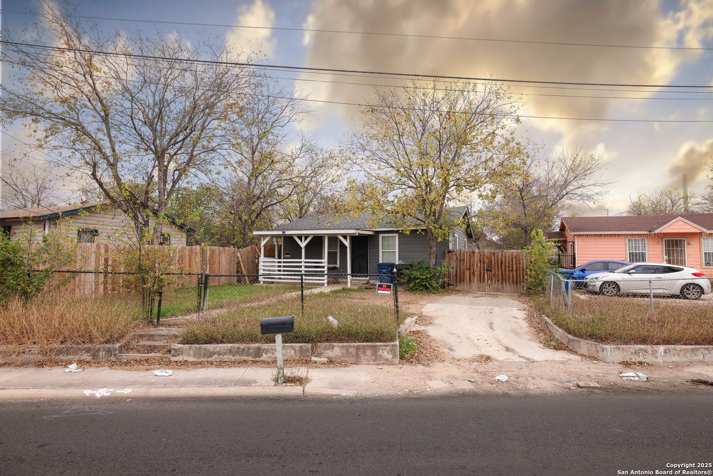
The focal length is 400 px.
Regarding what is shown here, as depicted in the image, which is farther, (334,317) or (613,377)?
(334,317)

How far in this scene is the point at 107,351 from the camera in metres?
6.92

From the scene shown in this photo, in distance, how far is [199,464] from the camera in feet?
11.1

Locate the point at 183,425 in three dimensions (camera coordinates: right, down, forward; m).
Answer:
(-1.86, 2.02, 4.29)

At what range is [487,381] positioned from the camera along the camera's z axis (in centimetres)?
596

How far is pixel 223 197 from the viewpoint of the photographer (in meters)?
29.4

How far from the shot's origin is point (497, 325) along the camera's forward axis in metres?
10.0

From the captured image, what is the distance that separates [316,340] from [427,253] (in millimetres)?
12831

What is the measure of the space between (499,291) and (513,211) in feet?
39.3

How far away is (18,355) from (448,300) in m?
11.7

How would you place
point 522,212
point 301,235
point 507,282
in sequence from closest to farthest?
point 507,282
point 301,235
point 522,212

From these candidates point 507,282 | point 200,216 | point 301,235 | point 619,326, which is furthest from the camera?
point 200,216

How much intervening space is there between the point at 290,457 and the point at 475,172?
47.3 ft

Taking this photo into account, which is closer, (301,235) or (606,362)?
(606,362)

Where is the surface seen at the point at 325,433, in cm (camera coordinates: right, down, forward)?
(-32, 200, 409)

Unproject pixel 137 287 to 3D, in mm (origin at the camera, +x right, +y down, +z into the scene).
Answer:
(-4502, 1017, 8156)

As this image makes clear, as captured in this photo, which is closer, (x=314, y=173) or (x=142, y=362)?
(x=142, y=362)

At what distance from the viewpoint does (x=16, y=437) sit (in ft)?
13.0

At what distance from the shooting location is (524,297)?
50.0ft

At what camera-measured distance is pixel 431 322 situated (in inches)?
402

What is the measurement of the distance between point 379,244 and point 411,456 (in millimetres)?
16526

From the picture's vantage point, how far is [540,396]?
530cm

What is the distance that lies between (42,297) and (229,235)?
84.6 ft
